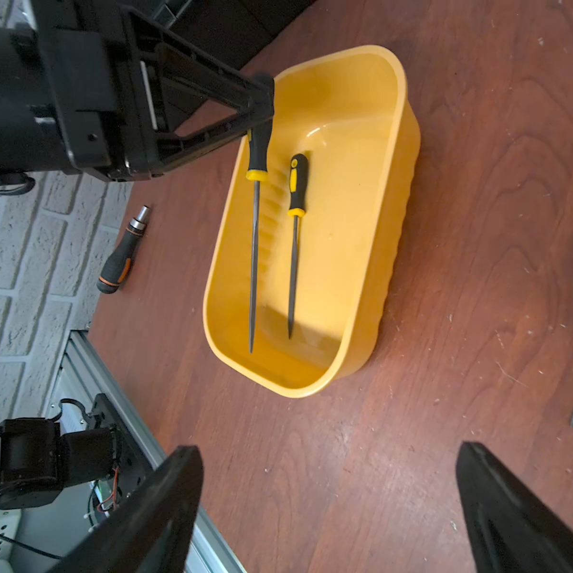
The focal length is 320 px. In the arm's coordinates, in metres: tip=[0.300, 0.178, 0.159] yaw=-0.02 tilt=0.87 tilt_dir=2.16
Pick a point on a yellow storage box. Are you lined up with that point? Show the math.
Yellow storage box: at (344, 120)
Going straight down, the gripper lands at: (459, 405)
Gap right in the image ≈ -0.086 m
Gap up in the image ≈ 0.234 m
Image right, in the arm's axes = (cos(yaw), sin(yaw)) = (cos(-0.02), sin(-0.02)) = (1.000, -0.020)
Image up, in the arm's axes = (-sin(yaw), cos(yaw)) = (0.020, 1.000)
Move = gap right · image right + gap up · image up = -0.086 · (1.000, -0.020) + 0.234 · (0.020, 1.000) = (-0.081, 0.236) m
New position = tip + move = (0.300, 0.178) + (-0.081, 0.236) = (0.219, 0.414) m
Distance to move = √((-0.081)² + 0.236²) = 0.250 m
Lined up (within 0.02 m)? 0.250 ≥ 0.02, so no
